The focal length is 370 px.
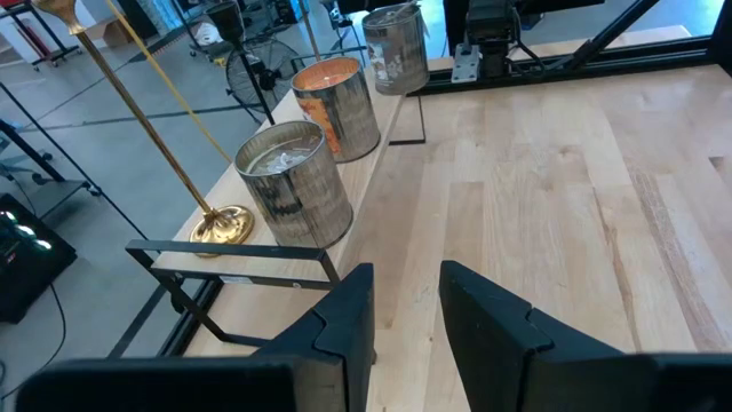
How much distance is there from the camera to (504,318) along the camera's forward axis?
0.069 metres

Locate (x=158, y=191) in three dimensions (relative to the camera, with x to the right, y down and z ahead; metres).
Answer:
(-1.415, -0.121, 2.471)

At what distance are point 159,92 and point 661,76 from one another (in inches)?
171.72

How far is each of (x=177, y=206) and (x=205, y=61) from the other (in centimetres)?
262.5

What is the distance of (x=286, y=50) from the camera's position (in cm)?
249.2

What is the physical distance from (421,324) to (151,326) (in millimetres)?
1663

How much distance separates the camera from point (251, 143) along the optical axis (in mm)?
307

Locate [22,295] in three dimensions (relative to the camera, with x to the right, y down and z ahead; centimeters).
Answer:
(-182.9, 45.4, 193.2)

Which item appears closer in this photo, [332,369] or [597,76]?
[332,369]

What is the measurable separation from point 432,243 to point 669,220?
27.6 centimetres

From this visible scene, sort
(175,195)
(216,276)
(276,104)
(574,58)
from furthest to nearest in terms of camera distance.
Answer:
(276,104), (175,195), (574,58), (216,276)

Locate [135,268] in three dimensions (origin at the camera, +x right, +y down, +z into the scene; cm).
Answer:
(-125.1, 31.4, 196.6)

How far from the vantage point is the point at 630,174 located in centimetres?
49.1

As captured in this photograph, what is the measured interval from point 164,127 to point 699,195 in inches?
141.59

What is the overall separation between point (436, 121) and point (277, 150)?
453 mm

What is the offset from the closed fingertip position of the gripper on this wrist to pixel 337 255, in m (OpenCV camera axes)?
(-0.036, 0.020, 0.201)

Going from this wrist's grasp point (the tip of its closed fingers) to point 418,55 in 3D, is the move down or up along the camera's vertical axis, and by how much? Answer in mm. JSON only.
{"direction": "up", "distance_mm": 218}

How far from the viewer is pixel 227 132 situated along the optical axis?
280.8 cm

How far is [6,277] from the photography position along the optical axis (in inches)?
74.09

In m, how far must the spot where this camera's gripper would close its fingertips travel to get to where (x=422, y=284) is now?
0.348

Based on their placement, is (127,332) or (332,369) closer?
(332,369)

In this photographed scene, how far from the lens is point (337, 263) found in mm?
305

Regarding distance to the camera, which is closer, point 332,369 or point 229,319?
point 332,369

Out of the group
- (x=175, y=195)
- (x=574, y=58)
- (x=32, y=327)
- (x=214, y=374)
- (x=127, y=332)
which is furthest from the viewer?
(x=175, y=195)

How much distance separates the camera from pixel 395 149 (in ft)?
2.170

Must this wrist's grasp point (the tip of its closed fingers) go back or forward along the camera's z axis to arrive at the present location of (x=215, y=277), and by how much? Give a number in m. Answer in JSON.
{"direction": "forward", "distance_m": 0.226}

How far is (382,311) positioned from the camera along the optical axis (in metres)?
0.433
